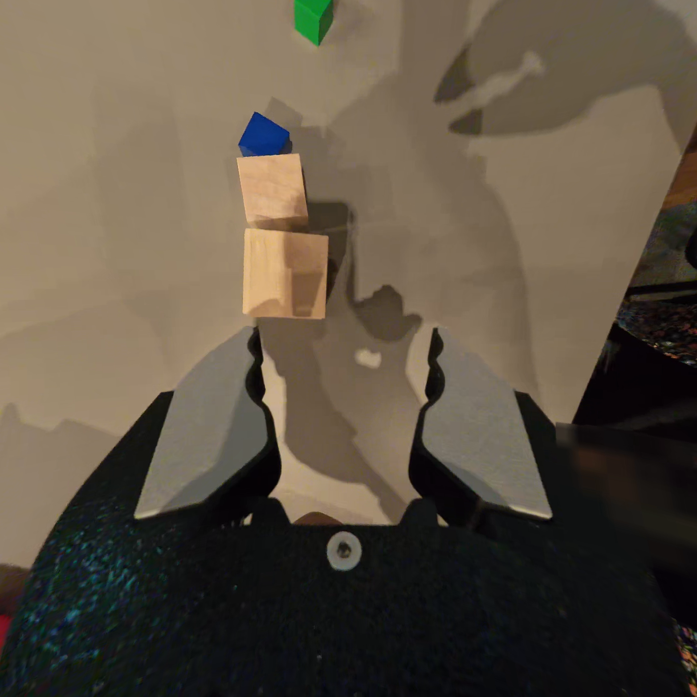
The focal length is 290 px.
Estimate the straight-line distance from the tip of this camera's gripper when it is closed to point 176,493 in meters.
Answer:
0.098

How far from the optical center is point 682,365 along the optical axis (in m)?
0.311

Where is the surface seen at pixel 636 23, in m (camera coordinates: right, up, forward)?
(0.244, 0.276, 0.248)

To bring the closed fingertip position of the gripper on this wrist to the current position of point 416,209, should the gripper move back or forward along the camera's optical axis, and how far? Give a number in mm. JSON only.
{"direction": "forward", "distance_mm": 93}

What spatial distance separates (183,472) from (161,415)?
0.022 m

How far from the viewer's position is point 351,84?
221 mm

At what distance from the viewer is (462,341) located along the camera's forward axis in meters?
0.251

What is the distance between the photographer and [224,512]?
6.3 cm

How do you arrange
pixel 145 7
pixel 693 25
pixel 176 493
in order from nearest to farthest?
pixel 176 493
pixel 145 7
pixel 693 25

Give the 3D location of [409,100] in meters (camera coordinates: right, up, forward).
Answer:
(0.048, 0.194, 0.228)

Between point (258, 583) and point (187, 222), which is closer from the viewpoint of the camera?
point (258, 583)

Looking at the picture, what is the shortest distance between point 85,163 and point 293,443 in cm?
24.8

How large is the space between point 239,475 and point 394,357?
0.191 meters

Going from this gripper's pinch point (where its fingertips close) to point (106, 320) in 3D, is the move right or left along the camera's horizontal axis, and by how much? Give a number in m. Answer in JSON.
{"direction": "left", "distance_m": 0.174}

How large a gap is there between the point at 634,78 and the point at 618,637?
403 mm

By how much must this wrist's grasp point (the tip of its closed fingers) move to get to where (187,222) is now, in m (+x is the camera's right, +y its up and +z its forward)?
(-0.117, 0.082, 0.070)

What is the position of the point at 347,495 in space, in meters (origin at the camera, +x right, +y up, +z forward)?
(-0.001, -0.124, 0.247)

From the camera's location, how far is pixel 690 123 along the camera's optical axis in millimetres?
263

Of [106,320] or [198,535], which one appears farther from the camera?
[106,320]

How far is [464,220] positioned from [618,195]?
14.8 cm

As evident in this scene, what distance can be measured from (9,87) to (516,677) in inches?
14.10

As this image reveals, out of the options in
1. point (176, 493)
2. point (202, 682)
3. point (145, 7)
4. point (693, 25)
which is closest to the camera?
point (202, 682)

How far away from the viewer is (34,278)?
0.664 ft

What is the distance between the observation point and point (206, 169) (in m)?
0.212

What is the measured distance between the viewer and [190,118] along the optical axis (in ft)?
0.683

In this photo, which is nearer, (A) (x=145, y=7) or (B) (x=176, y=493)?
(B) (x=176, y=493)

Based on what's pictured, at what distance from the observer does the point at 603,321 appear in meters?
0.268
